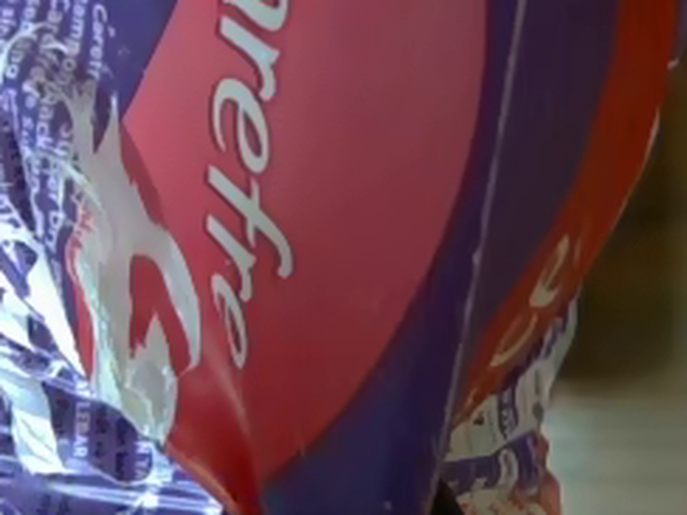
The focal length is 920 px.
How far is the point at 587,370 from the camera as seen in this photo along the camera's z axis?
0.520 feet

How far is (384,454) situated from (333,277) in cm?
1.4

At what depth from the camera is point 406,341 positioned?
6.8cm

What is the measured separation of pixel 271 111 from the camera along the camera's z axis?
0.215 ft

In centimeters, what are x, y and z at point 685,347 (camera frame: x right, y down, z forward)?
(5.6, 1.5, 15.3)

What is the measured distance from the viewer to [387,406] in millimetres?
69

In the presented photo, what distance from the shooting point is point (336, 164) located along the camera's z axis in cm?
6.6

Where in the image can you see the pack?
(130, 116)

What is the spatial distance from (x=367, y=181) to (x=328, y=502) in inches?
0.95

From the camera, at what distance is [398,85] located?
6.4 centimetres

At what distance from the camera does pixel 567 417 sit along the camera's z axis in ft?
0.53

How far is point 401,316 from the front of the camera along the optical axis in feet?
0.22

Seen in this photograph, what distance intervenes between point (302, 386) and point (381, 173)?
0.056 feet

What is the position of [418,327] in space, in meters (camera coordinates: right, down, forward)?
(0.005, 0.005, 0.068)

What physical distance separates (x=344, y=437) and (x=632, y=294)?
9.5 cm
